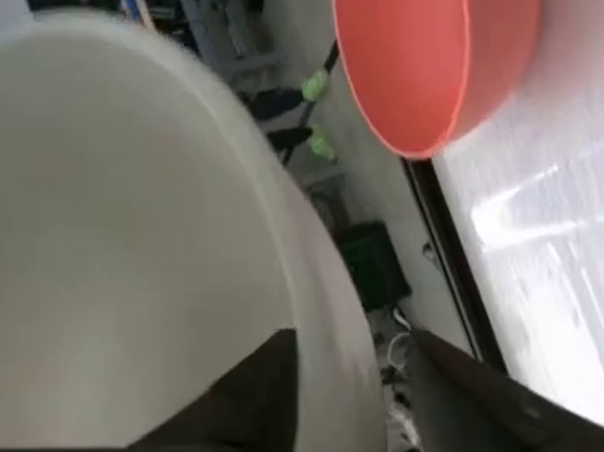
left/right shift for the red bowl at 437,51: 8 cm to the right
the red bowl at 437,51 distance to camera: 34 cm
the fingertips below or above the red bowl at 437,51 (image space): below
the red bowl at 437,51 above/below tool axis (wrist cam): 9 cm up
